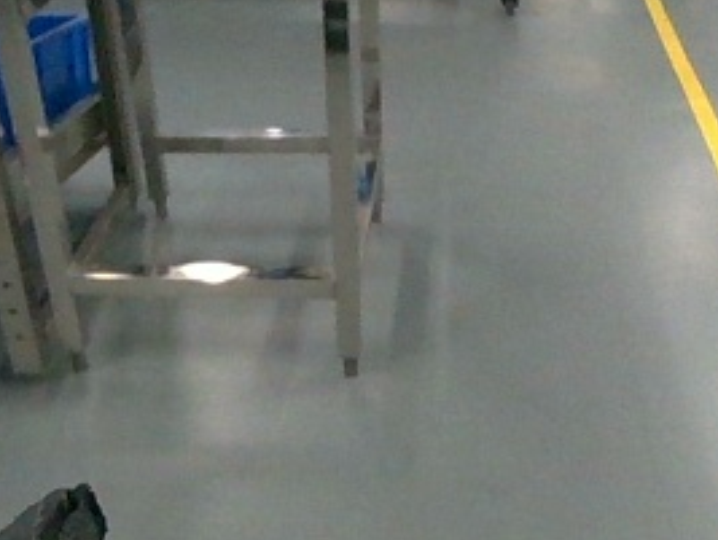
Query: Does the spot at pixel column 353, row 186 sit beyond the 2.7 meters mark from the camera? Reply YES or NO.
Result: NO.
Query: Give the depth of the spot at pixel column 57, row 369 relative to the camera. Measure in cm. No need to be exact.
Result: 189 centimeters.
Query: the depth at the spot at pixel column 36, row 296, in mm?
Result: 1815 millimeters.
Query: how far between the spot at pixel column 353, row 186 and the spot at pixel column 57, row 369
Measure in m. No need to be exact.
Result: 0.63 meters.
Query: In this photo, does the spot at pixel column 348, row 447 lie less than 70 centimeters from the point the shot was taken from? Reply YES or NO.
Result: NO.
